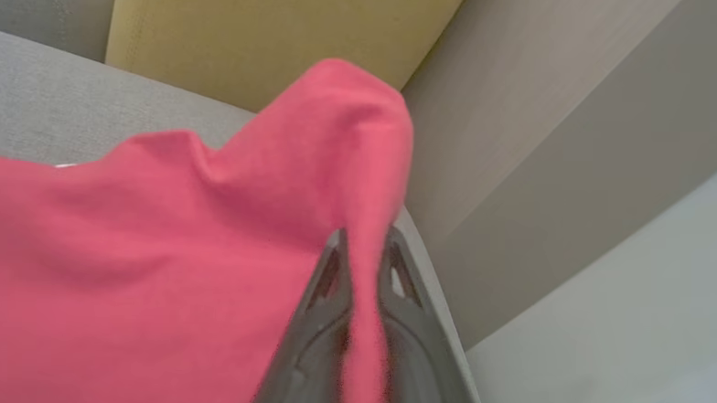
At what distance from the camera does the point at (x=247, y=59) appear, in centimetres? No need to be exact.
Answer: Measured from the camera, the point at (x=247, y=59) is 45cm away.
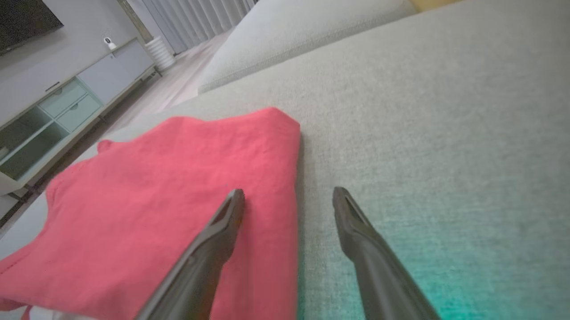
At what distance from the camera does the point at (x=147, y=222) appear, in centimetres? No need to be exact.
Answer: Measured from the camera, the point at (x=147, y=222) is 11cm away.
